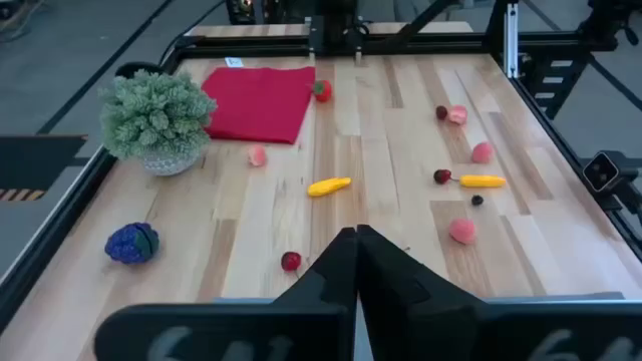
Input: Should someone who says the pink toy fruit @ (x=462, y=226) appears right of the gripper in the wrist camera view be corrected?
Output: no
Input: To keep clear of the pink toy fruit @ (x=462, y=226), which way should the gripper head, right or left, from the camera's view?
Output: left
